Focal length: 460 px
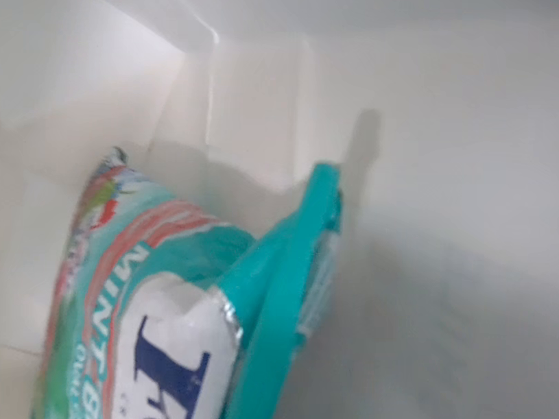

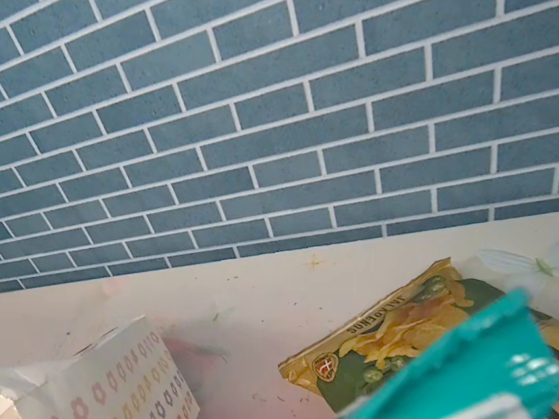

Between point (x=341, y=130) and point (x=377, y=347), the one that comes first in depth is point (x=377, y=347).
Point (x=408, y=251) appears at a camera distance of 25 inches.
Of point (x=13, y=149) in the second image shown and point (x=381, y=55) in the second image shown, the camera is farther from point (x=13, y=149) in the second image shown.
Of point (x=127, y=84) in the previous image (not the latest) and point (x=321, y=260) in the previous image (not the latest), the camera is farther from point (x=127, y=84) in the previous image (not the latest).
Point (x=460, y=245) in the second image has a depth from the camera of 24 inches.
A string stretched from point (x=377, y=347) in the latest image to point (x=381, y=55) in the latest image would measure 12 inches.
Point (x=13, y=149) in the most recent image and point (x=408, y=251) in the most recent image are 23 inches apart.
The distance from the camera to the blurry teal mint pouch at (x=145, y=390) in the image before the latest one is 3 inches.
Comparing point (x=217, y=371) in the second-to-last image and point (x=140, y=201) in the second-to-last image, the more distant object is point (x=140, y=201) in the second-to-last image.
